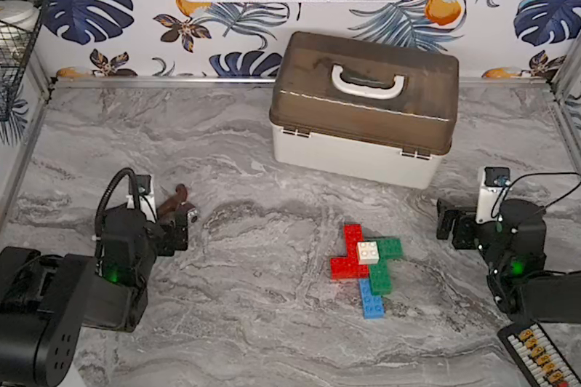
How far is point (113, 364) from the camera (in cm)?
85.4
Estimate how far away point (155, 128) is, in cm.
115.8
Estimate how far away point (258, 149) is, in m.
1.121
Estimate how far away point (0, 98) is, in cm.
76.7
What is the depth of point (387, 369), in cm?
84.9
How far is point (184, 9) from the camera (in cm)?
113.6
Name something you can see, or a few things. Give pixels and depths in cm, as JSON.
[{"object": "black abacus tray", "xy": [531, 345], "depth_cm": 85.0}, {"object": "brown lid storage box", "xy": [342, 109], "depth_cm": 91.8}, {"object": "brown wooden stamp", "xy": [178, 202], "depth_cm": 100.6}]
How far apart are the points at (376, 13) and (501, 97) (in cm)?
35.2
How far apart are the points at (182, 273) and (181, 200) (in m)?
0.140
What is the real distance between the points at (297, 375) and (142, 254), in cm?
31.0
